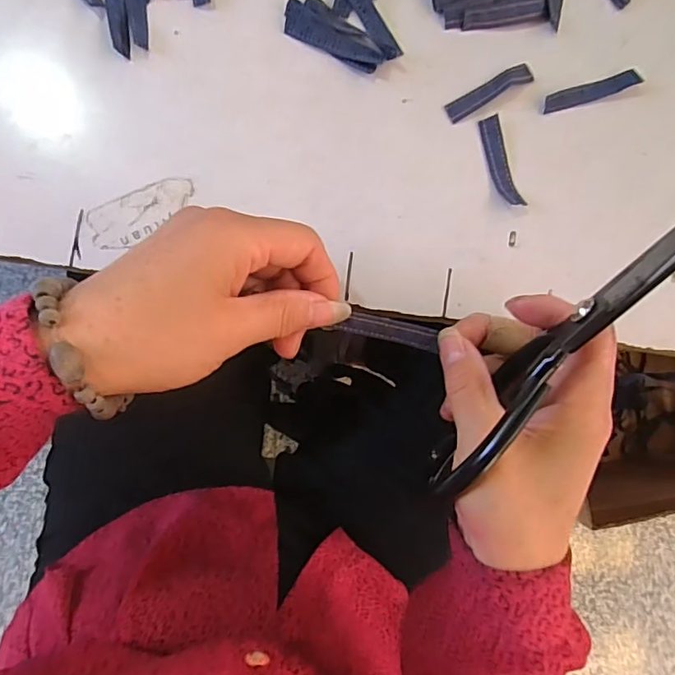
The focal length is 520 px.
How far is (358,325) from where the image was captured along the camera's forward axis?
0.256 m

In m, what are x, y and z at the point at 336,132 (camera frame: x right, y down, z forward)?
(0.000, -0.114, 0.292)

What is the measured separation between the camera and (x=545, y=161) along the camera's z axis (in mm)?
301

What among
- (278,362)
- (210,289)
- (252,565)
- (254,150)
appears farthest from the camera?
(278,362)

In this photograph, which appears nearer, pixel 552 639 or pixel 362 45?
pixel 552 639

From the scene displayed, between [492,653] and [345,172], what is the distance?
0.249 metres

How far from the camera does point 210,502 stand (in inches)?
17.80

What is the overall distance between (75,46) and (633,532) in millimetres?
1290

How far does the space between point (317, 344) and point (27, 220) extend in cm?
79.0

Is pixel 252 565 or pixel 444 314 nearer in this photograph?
pixel 444 314

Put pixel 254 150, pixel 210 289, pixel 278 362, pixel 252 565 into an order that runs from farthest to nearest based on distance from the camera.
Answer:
pixel 278 362
pixel 252 565
pixel 254 150
pixel 210 289

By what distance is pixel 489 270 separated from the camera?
0.295 meters

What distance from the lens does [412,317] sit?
0.970 ft

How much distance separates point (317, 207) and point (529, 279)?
0.411 feet

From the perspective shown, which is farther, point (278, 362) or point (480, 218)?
point (278, 362)

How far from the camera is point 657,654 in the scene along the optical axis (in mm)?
1126

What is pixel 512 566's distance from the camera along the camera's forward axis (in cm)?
22.2

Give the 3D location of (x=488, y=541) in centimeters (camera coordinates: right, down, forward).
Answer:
(6.6, 8.8, 22.7)

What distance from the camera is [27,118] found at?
10.76 inches

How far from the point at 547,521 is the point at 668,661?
1.263m

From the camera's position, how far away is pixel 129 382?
7.80 inches

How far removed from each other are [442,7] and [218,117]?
0.139 meters

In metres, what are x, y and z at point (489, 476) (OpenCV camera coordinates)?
(0.066, 0.060, 0.226)
